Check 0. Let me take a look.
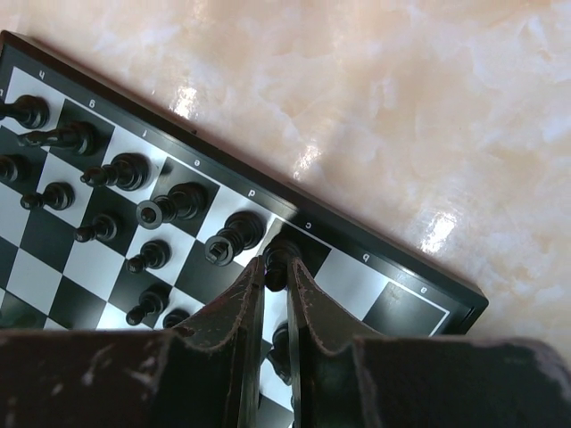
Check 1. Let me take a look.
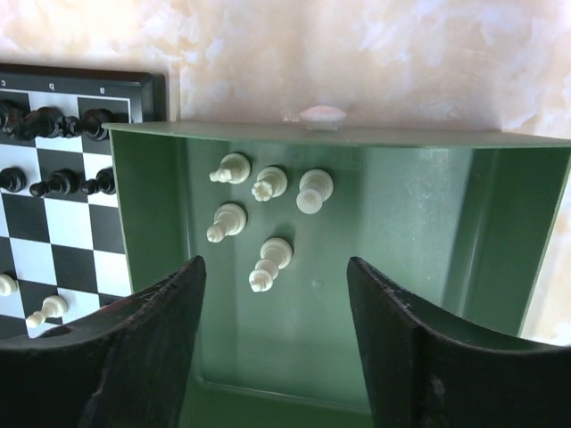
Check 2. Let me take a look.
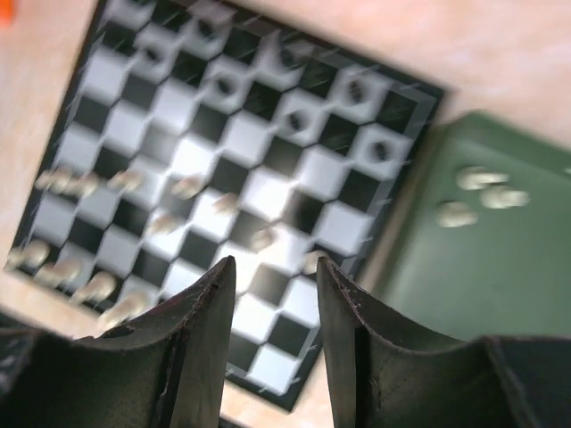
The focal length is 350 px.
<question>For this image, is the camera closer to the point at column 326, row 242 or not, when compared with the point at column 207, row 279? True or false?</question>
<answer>false</answer>
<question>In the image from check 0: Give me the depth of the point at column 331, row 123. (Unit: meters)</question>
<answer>0.175 m</answer>
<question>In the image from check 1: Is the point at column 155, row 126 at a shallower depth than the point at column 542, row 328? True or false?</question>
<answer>true</answer>
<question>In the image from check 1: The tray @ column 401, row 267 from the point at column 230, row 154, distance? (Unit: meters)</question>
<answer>0.121 m</answer>
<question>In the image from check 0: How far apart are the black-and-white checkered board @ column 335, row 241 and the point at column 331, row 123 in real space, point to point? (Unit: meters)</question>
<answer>0.059 m</answer>
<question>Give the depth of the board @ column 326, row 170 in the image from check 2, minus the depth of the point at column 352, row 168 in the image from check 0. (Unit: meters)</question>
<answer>0.088 m</answer>
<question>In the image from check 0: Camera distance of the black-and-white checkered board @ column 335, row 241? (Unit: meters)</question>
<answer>0.170 m</answer>
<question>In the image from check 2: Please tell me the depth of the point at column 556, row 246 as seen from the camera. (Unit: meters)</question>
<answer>0.264 m</answer>
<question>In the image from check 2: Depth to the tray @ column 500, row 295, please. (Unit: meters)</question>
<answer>0.272 m</answer>
